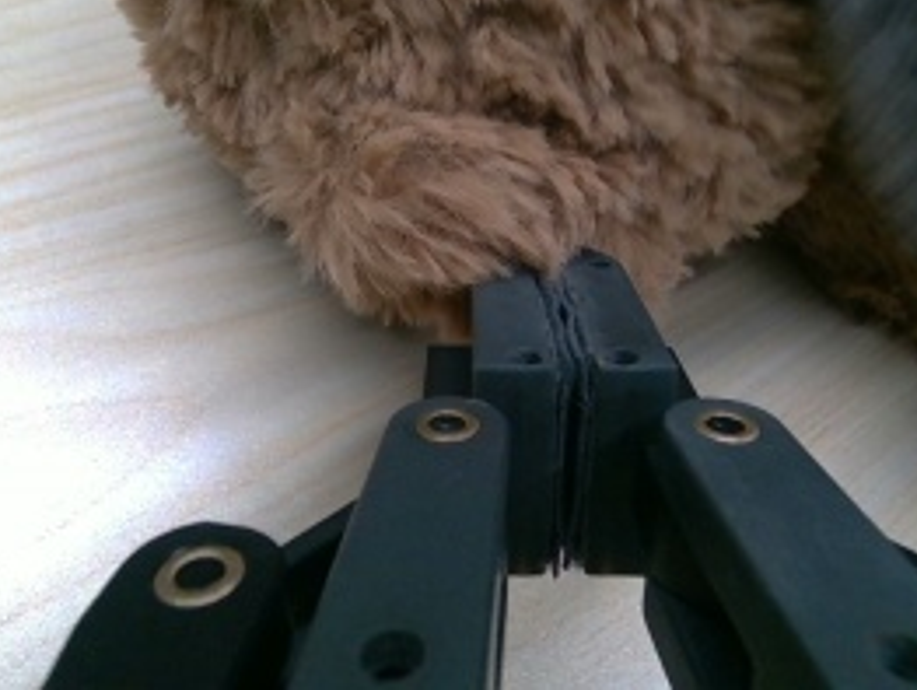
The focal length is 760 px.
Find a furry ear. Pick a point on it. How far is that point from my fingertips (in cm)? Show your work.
Where the fingertips would meet: at (544, 313), depth: about 11.2 cm
Furry ear: at (435, 201), depth: about 9.3 cm
Forward = object depth - fingertip depth = 9.3 - 11.2 = -1.9 cm
Right of the fingertips: about -1.5 cm
Down from the fingertips: about -1.5 cm
Total distance = sqrt(forward^2 + right^2 + down^2) = sqrt((-1.9)^2 + (-1.5)^2 + (-1.5)^2) = 2.8 cm
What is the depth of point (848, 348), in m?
0.17
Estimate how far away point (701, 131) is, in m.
0.11
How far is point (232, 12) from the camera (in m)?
0.10
